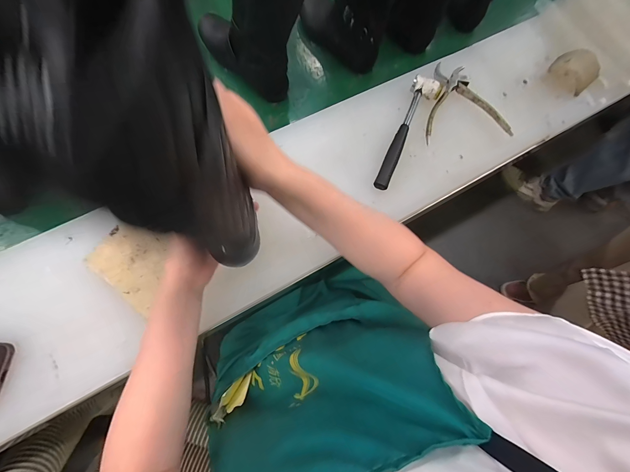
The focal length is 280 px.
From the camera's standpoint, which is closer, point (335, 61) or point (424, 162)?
point (424, 162)

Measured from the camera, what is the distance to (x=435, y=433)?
0.669 ft

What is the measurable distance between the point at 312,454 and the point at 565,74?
765 mm

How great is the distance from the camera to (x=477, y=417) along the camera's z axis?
197mm

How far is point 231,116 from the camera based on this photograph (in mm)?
232

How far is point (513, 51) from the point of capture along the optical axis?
21.81 inches

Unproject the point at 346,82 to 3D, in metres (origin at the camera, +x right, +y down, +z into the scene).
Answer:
(0.070, -0.344, 0.631)

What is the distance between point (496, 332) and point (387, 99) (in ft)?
1.439

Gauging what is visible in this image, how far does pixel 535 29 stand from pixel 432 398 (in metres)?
0.737

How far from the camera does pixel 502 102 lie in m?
0.561

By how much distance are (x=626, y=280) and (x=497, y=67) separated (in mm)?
473

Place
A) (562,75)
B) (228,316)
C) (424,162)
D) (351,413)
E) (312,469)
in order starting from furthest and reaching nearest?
(562,75), (424,162), (228,316), (351,413), (312,469)

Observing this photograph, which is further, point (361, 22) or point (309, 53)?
point (309, 53)

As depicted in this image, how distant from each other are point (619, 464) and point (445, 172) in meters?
0.416

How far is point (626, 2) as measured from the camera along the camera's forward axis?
54.9 centimetres

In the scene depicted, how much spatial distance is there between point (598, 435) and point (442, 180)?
1.305 ft

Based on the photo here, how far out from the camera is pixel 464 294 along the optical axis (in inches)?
11.04

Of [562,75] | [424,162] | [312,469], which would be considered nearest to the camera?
[312,469]

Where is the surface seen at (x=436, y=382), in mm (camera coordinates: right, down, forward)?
(103, 125, 240)

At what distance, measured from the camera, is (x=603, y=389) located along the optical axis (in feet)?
0.575

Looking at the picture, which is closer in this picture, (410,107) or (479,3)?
(410,107)

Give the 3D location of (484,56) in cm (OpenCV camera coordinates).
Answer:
(34.3, -36.4, 57.1)

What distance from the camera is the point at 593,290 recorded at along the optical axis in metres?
0.590
